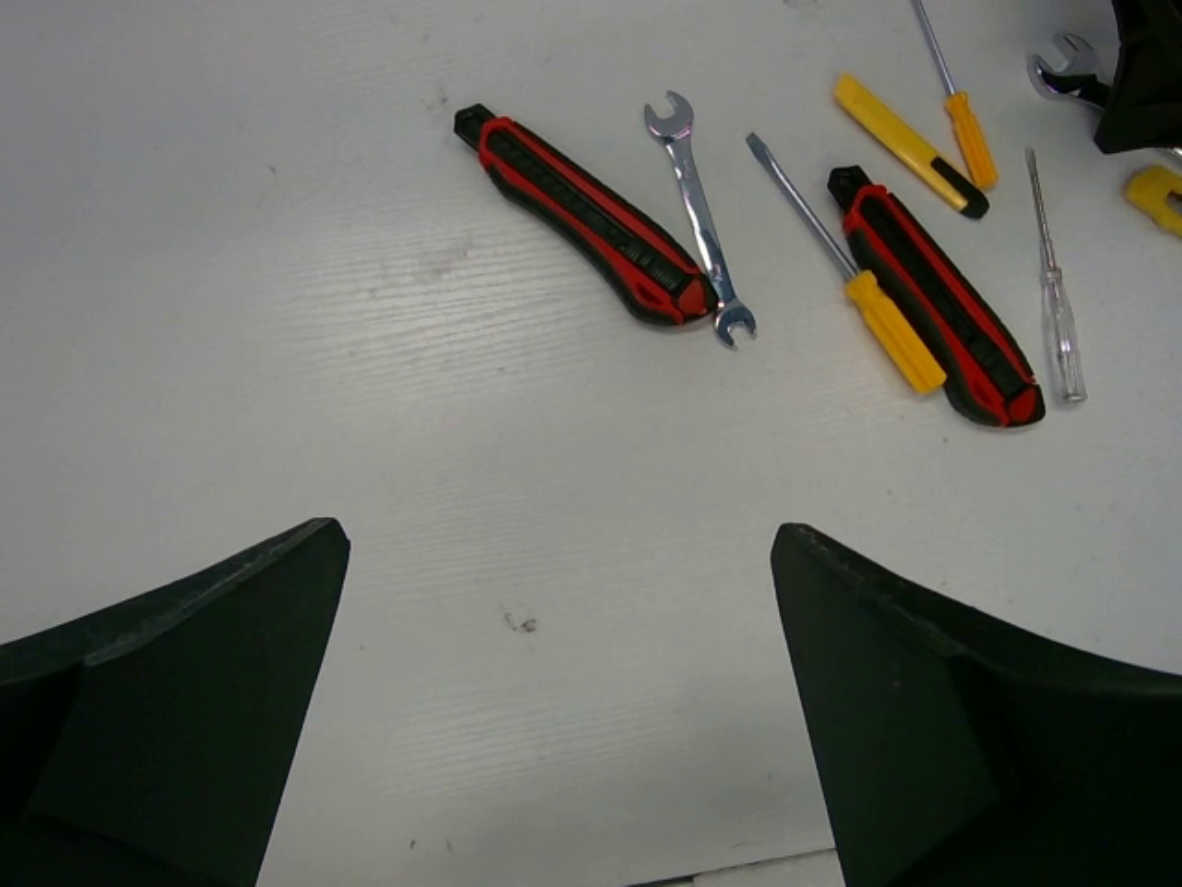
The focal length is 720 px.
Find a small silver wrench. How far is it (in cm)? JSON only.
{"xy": [671, 130], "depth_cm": 37.0}
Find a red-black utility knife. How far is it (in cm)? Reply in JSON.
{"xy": [651, 272], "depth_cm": 34.9}
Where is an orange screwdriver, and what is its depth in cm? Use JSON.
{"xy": [883, 318], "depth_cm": 35.6}
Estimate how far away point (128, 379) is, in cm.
36.5
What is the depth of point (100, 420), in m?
0.365
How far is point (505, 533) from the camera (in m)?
0.364
